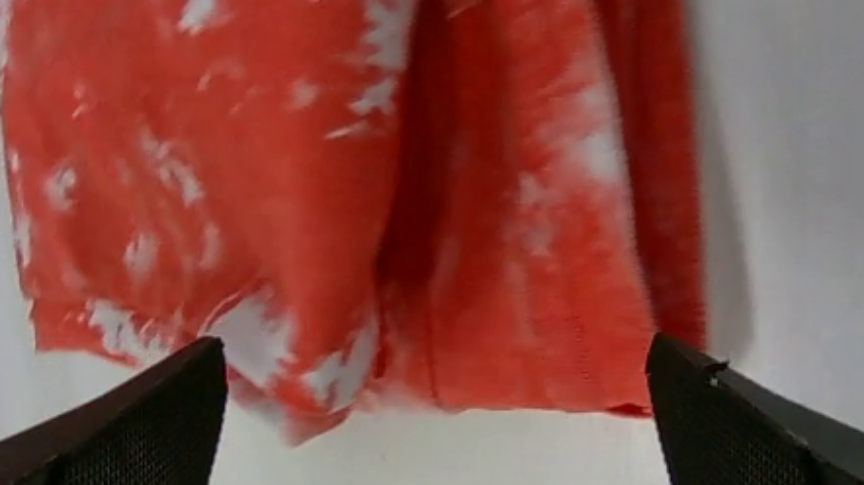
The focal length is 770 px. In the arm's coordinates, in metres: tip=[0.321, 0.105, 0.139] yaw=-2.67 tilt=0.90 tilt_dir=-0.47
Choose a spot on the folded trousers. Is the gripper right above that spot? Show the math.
Folded trousers: pixel (352, 110)
Where the gripper would land: (629, 271)
Offset right in the picture ≈ -0.062 m
Offset up in the picture ≈ 0.046 m
Picture right, in the arm's axes = (cos(yaw), sin(yaw)) = (cos(-2.67), sin(-2.67)) = (-0.891, -0.454)
Picture up, in the arm's axes = (-sin(yaw), cos(yaw)) = (0.454, -0.891)
Move = offset right × picture right + offset up × picture up = -0.062 × (-0.891, -0.454) + 0.046 × (0.454, -0.891) = (0.076, -0.013) m
New position = tip + move = (0.321, 0.105) + (0.076, -0.013) = (0.397, 0.092) m
Distance to move = √(0.076² + (-0.013)²) = 0.077 m
Lined up (within 0.02 m)? 0.077 ≥ 0.02, so no
